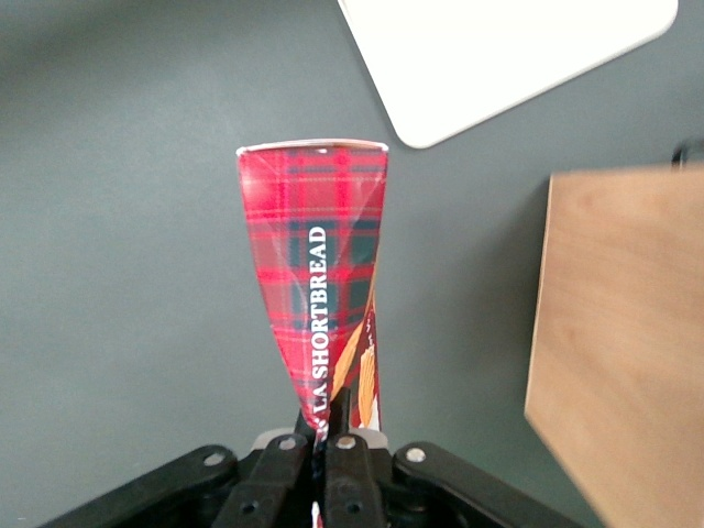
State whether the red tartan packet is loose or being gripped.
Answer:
Gripped by the black jaws
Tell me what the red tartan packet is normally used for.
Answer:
Holding shortbread biscuits
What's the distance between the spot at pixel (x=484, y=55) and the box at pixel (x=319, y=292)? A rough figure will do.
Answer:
The Euclidean distance from the spot at pixel (x=484, y=55) to the box at pixel (x=319, y=292) measures 53 cm.
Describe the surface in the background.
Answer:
It is a plain, smooth grey surface with a slight green tint.
